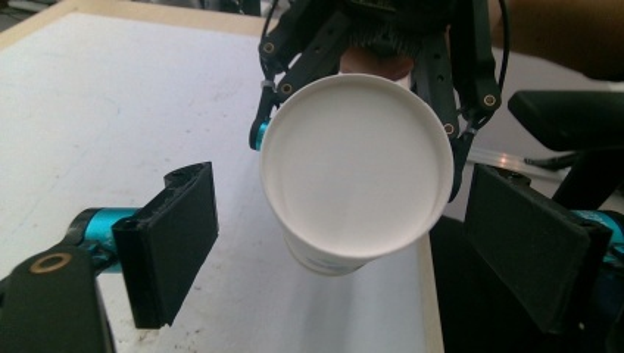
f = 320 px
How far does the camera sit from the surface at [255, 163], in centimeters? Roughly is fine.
Around 30 centimeters.
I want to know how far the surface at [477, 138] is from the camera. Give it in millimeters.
Around 1243 millimeters.
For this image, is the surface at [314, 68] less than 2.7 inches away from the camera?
No.
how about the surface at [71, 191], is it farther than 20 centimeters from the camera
Yes.
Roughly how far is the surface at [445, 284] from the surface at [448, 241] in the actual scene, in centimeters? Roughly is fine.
Around 6 centimeters.
